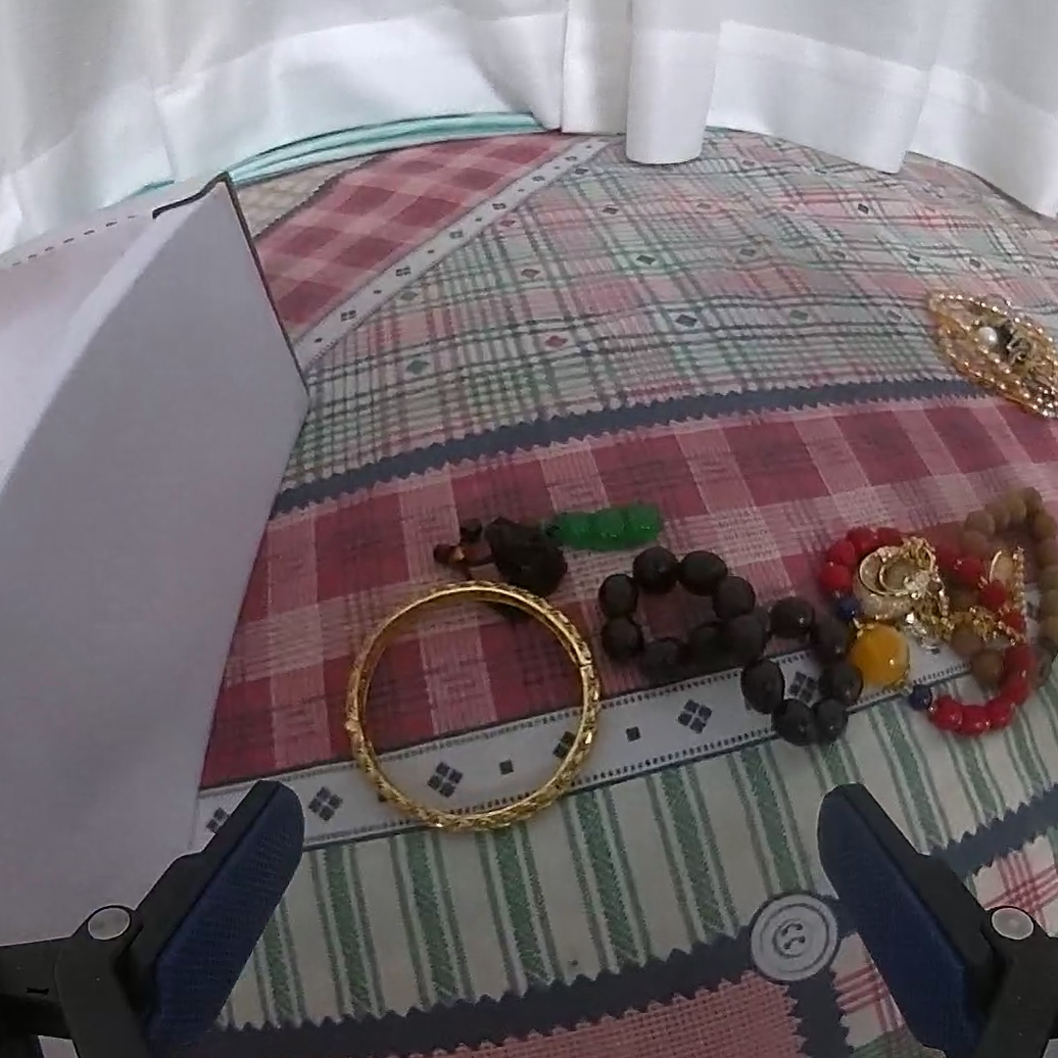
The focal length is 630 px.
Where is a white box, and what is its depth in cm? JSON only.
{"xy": [85, 507], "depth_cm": 10.2}
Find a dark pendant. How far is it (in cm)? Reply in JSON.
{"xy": [516, 561], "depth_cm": 17.2}
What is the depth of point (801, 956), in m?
0.129
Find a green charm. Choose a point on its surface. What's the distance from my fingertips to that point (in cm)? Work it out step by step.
Where the fingertips would meet: at (557, 775), depth ≈ 13.1 cm
Green charm: at (613, 527), depth ≈ 18.0 cm
Forward = object depth − fingertip depth = 18.0 − 13.1 = 4.9 cm
Right of the fingertips ≈ 1.6 cm
Down from the fingertips ≈ -5.9 cm
Total distance = √(forward² + right² + down²) = √(4.9² + 1.6² + (-5.9)²) = 7.8 cm
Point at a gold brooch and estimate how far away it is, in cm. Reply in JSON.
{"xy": [1006, 348], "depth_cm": 21.9}
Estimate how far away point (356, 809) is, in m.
0.148
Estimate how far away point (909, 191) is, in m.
0.299
